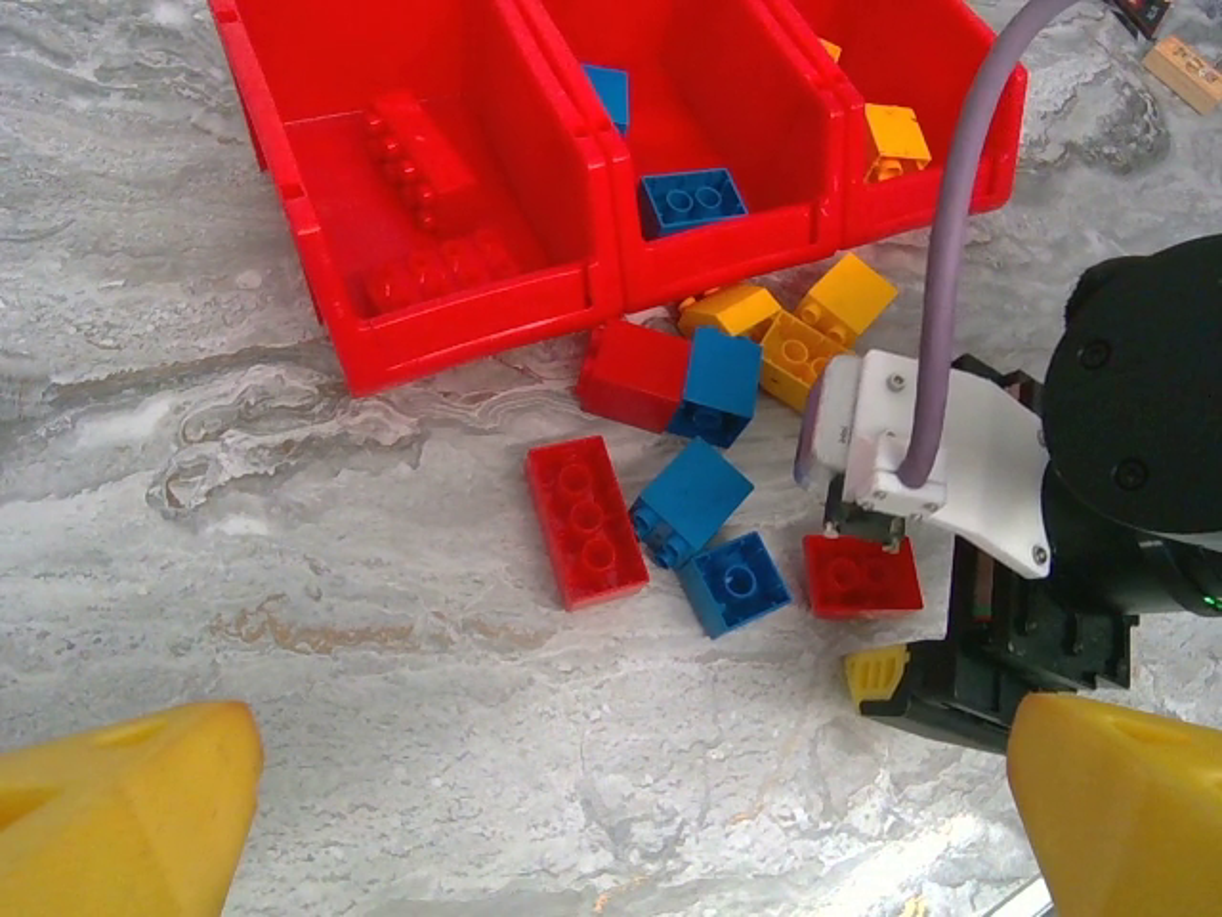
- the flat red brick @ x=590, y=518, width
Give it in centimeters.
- 3.4 cm
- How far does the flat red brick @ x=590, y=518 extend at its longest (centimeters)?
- 6.6 cm, roughly.
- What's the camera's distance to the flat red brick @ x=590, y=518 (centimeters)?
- The camera is 29.8 cm from the flat red brick @ x=590, y=518.
